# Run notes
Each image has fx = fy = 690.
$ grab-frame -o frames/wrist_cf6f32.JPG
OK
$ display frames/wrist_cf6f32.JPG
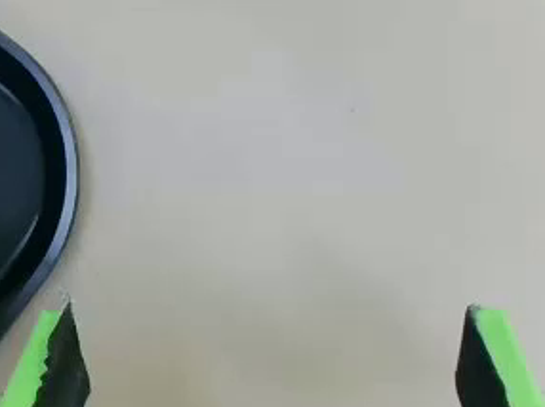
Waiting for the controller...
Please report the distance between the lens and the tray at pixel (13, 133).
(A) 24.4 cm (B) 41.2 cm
(A)
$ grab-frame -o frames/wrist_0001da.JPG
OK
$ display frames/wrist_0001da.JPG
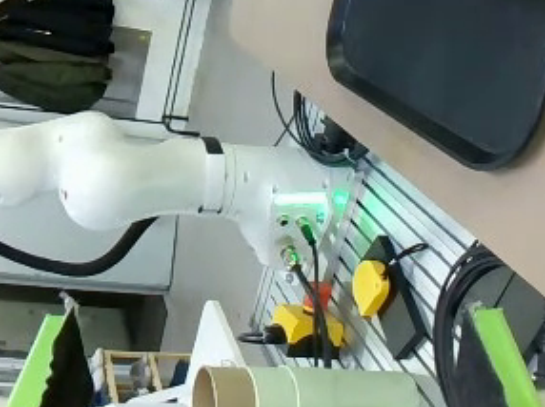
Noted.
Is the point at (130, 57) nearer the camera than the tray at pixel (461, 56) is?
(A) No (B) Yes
(A)
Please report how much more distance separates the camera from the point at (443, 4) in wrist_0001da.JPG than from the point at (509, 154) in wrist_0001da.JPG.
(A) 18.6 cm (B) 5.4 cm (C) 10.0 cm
(C)
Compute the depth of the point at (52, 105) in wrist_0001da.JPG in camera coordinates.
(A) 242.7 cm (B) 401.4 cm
(B)
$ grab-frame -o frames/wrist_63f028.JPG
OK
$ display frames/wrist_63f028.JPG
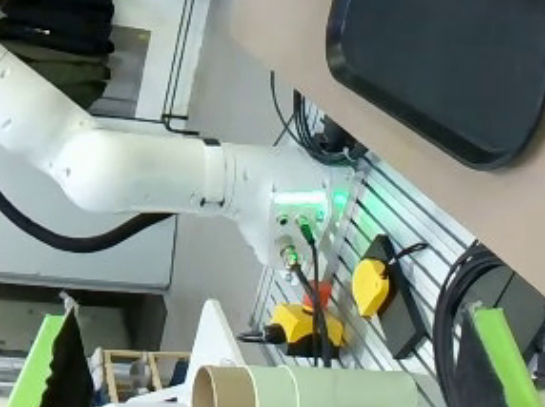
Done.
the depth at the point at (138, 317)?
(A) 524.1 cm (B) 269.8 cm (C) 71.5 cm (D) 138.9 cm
(A)
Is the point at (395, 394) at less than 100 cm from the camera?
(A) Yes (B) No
(A)
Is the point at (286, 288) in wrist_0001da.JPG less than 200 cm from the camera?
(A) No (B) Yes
(B)
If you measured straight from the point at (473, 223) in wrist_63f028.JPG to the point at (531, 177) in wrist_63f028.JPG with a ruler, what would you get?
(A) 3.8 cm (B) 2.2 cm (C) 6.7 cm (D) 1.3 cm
(C)
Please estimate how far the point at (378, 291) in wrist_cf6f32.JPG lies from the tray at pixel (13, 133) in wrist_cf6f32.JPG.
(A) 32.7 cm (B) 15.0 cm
(B)
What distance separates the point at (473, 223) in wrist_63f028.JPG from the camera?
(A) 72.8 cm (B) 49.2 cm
(B)
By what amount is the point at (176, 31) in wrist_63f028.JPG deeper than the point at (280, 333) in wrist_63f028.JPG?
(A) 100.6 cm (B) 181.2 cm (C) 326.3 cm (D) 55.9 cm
(C)
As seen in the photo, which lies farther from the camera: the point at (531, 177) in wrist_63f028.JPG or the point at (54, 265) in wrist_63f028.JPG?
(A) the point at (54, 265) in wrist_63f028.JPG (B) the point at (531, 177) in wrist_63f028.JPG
(A)
